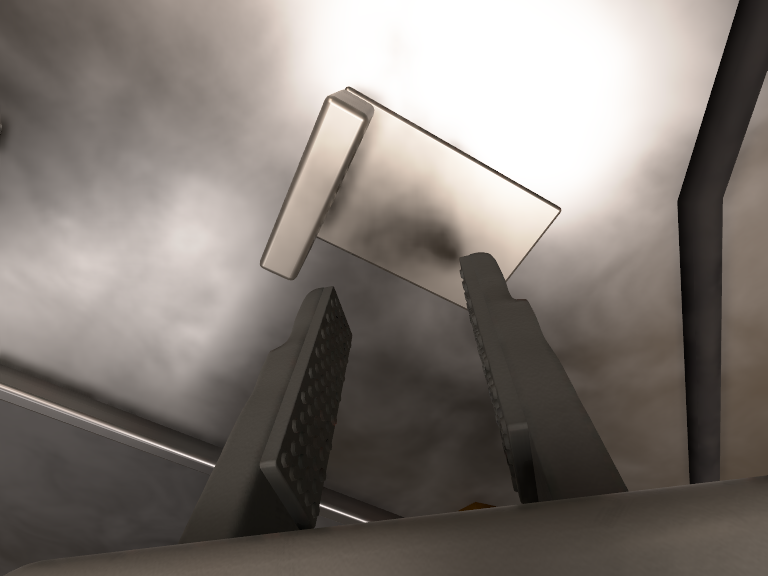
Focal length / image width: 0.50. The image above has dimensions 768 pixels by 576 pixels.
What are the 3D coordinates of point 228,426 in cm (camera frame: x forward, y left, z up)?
(21.4, 8.4, -7.5)

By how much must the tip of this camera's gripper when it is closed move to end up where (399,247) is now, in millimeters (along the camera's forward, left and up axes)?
(9, 1, 14)

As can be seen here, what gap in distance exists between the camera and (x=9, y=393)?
0.193 meters

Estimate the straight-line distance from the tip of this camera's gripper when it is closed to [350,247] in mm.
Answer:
26

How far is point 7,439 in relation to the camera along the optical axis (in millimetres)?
258

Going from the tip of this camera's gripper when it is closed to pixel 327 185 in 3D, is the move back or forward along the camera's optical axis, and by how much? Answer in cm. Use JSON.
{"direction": "back", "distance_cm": 4.0}

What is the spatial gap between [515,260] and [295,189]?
91 mm

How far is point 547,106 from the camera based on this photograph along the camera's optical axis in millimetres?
131

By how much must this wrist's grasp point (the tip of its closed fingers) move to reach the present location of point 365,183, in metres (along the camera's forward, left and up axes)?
(-0.003, 0.014, 0.036)

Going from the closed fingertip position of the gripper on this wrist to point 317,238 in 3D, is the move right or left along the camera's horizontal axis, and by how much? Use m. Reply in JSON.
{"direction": "left", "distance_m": 0.033}

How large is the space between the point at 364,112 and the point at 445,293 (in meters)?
0.085

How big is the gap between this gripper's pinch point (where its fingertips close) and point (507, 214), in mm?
46

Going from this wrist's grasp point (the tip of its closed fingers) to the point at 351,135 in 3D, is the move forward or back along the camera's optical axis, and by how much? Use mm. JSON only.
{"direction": "back", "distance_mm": 46}

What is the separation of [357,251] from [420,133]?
4.9 cm

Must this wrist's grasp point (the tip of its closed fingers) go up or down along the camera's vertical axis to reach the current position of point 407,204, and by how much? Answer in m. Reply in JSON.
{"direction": "up", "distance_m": 0.029}

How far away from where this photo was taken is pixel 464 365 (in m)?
0.186

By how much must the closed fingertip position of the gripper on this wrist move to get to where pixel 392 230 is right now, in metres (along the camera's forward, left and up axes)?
(0.005, 0.004, 0.020)

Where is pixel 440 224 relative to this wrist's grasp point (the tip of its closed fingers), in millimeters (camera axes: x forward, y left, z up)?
(3, -14, 22)

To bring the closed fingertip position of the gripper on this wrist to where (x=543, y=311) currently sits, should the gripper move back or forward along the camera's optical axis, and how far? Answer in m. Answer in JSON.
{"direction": "forward", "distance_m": 0.024}

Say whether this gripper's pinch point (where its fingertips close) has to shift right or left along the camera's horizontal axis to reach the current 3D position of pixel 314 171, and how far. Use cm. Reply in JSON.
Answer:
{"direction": "left", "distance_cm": 2.5}
